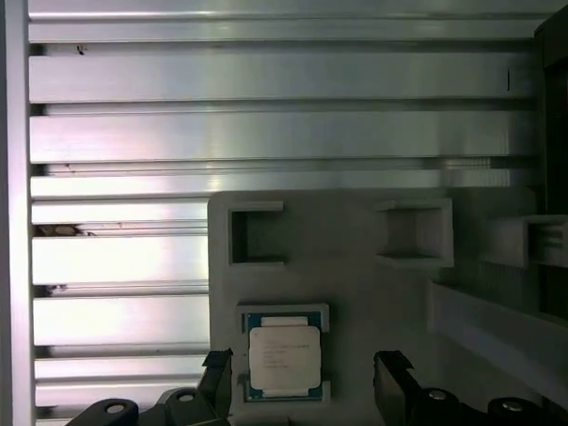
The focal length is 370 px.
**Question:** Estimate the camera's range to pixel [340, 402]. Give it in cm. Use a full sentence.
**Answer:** The distance from the camera to pixel [340, 402] comes out to 23.8 centimeters.

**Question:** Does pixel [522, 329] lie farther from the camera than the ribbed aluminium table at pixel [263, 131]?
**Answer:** No.

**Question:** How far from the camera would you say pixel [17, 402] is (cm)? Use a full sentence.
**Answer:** In this image, the depth of pixel [17, 402] is roughly 23.6 centimeters.

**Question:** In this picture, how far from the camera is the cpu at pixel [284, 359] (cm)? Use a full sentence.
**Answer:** The cpu at pixel [284, 359] appears at a camera distance of 22.2 centimeters.

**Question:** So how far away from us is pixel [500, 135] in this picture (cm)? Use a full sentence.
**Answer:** In camera coordinates, pixel [500, 135] has a depth of 25.1 centimeters.

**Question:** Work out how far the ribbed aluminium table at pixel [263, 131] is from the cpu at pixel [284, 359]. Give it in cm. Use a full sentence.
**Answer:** The estimated distance from the cpu at pixel [284, 359] to the ribbed aluminium table at pixel [263, 131] is 14.5 centimeters.

